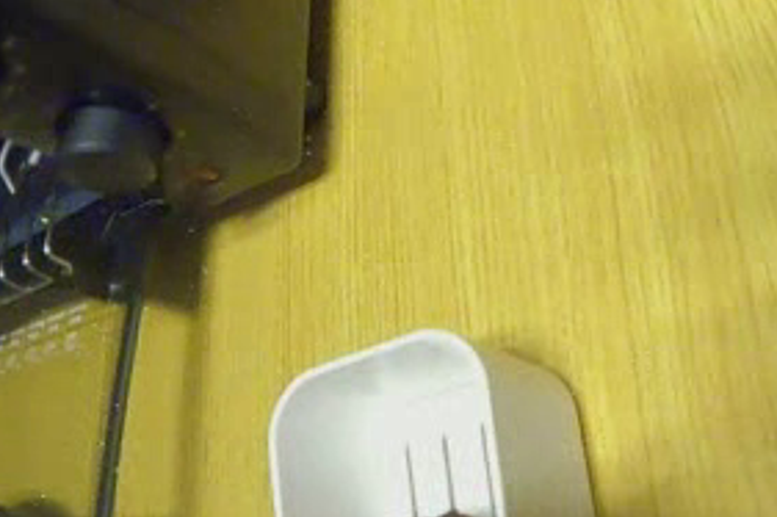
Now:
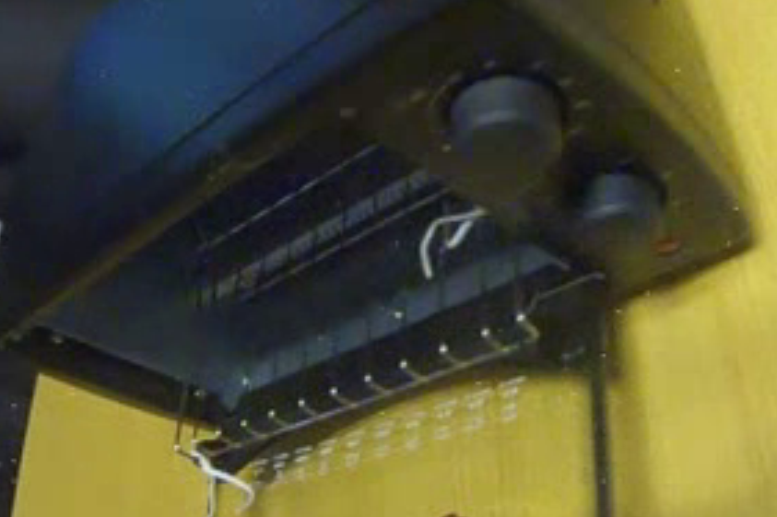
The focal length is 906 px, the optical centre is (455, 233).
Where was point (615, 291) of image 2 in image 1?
[187, 216]
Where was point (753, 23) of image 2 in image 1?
out of view
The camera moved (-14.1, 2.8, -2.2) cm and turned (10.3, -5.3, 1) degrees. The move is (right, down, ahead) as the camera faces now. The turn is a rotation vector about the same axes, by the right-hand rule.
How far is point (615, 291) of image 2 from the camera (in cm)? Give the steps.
Same point in image 1: (187, 216)
Lens distortion: too large to triangulate
Depth ≈ 36.6 cm
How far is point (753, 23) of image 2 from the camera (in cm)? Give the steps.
Same point in image 1: out of view, so can't triangulate
Depth ≈ 41.8 cm
